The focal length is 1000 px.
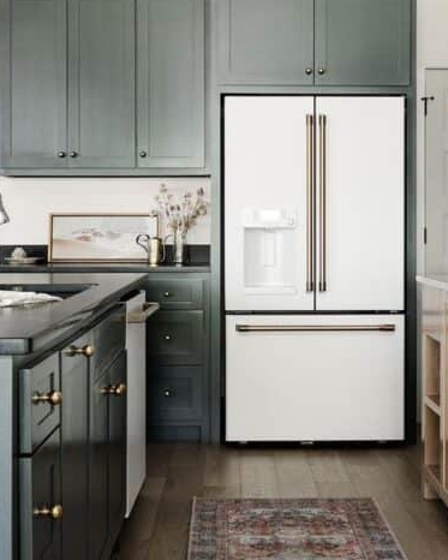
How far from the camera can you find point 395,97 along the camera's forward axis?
16.2 feet

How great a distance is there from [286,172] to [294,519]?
73.5 inches

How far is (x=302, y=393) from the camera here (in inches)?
196

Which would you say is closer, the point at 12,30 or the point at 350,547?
the point at 350,547

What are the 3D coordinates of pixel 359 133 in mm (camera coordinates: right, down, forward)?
(674, -725, 4928)

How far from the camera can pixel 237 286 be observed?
4.97m

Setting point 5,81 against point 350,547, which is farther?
point 5,81

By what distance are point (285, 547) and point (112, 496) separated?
2.42 ft

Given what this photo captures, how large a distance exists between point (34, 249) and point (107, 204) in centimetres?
47

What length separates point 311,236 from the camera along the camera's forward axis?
4.94 metres

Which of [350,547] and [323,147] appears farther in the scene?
[323,147]

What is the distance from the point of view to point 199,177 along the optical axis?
5.44 meters

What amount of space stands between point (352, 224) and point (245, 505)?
1.63 meters

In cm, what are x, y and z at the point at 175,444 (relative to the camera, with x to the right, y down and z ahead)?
(-24, 84, 513)

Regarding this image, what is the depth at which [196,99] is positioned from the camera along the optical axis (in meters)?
5.21

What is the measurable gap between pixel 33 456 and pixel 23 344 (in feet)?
0.71

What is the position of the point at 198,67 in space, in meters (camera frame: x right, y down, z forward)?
(-0.13, -1.11, 5.20)

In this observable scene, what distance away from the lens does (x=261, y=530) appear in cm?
361

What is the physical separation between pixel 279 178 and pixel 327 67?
605 millimetres

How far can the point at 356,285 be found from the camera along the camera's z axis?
16.3 feet

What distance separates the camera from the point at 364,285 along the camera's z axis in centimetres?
496
